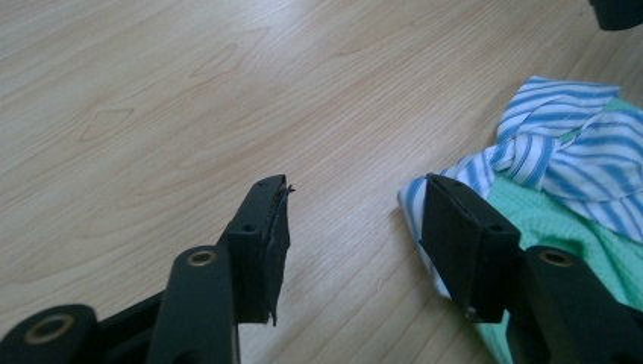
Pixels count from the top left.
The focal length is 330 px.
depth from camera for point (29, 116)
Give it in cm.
18.3

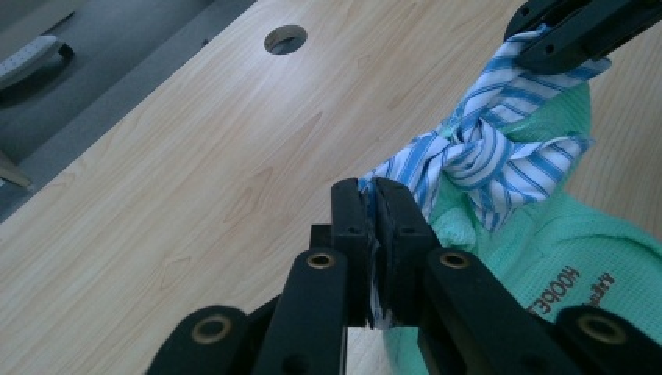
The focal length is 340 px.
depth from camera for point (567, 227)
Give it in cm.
22.3

